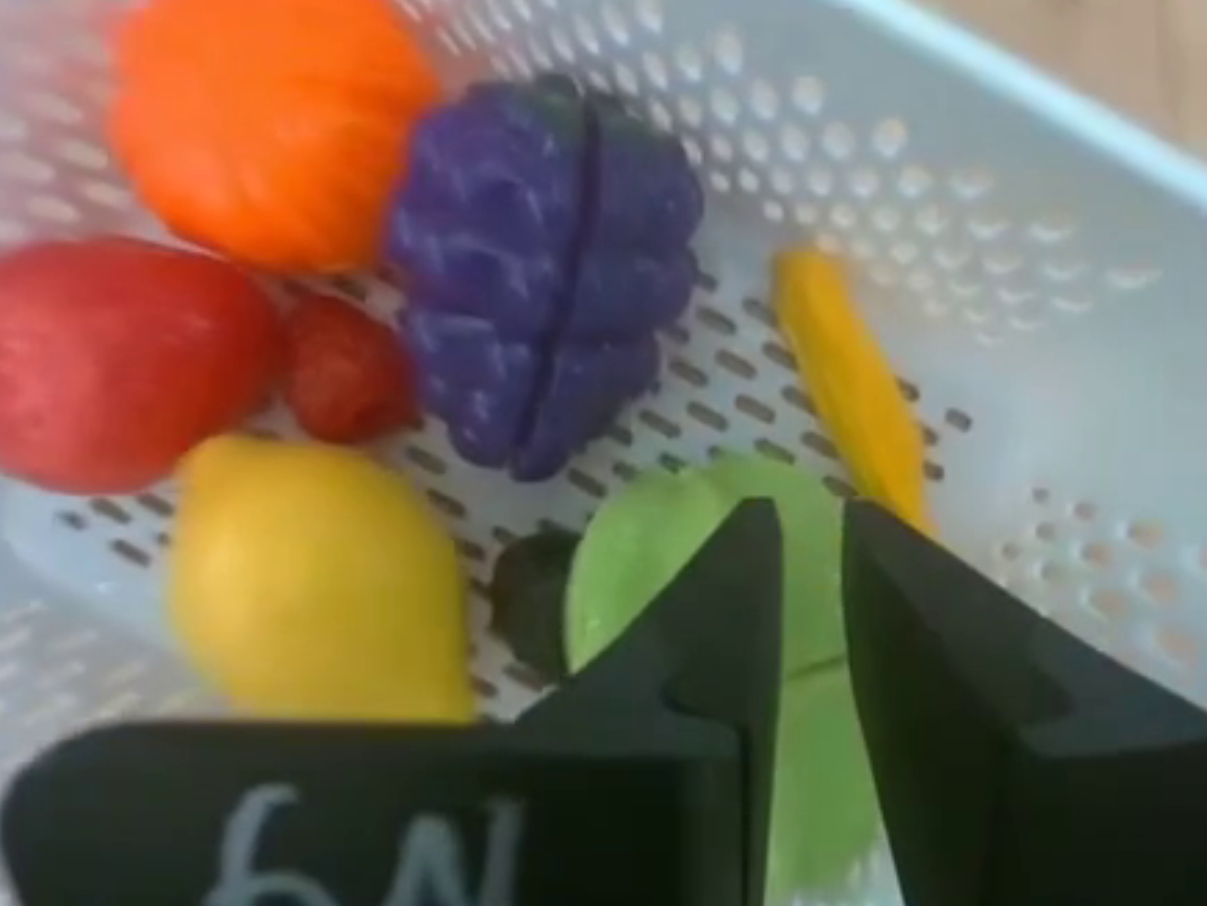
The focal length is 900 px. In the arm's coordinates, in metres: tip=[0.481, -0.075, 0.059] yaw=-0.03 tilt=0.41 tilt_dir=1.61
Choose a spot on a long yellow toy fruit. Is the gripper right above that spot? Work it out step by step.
Long yellow toy fruit: at (851, 386)
Spot straight below the gripper: (789, 539)
Error right in the image ≈ 0.012 m
Error up in the image ≈ 0.025 m
Image right, in the arm's axes = (cos(yaw), sin(yaw)) = (cos(-0.03), sin(-0.03)) = (1.000, -0.030)
Image up, in the arm's axes = (-sin(yaw), cos(yaw)) = (0.030, 1.000)
Move = error right × image right + error up × image up = 0.012 × (1.000, -0.030) + 0.025 × (0.030, 1.000) = (0.013, 0.025) m
Target = tip + move = (0.481, -0.075) + (0.013, 0.025) = (0.494, -0.050) m
Length of the move = √(0.013² + 0.025²) = 0.028 m
Lined up (within 0.02 m)? 0.028 ≥ 0.02, so no
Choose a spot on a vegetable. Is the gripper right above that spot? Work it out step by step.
Vegetable: at (106, 333)
Spot straight below the gripper: (789, 539)
Error right in the image ≈ -0.104 m
Error up in the image ≈ 0.031 m
Image right, in the arm's axes = (cos(yaw), sin(yaw)) = (cos(-0.03), sin(-0.03)) = (1.000, -0.030)
Image up, in the arm's axes = (-sin(yaw), cos(yaw)) = (0.030, 1.000)
Move = error right × image right + error up × image up = -0.104 × (1.000, -0.030) + 0.031 × (0.030, 1.000) = (-0.103, 0.034) m
Target = tip + move = (0.481, -0.075) + (-0.103, 0.034) = (0.378, -0.041) m
Length of the move = √((-0.103)² + 0.034²) = 0.108 m
Lined up (within 0.02 m)? 0.108 ≥ 0.02, so no
